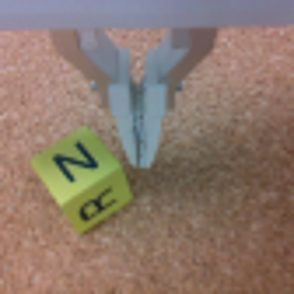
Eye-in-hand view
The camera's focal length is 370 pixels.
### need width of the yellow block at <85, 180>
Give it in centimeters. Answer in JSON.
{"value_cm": 3.2}

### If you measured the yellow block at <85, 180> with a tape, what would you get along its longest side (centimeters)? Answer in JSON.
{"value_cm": 4.7}

